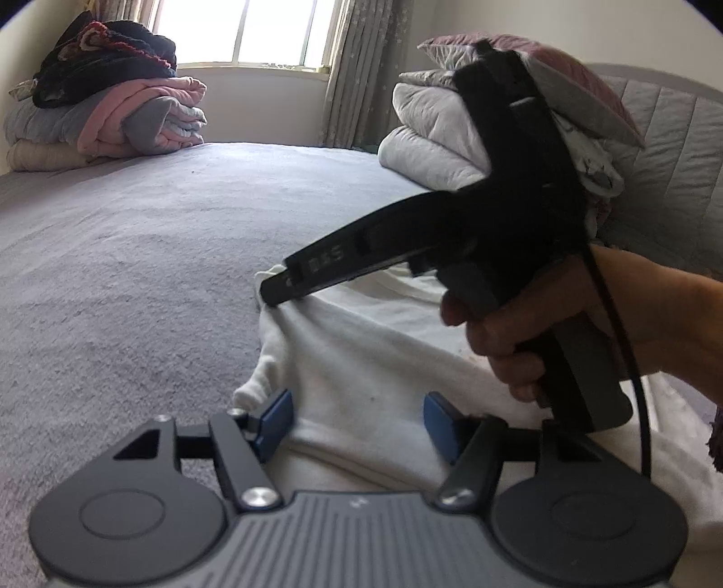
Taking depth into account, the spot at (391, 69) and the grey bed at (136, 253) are 239 cm apart.
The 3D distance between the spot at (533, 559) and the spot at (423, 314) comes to 22 cm.
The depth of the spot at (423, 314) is 25 cm.
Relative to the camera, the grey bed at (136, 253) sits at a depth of 26 cm.
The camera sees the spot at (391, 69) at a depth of 190 cm.
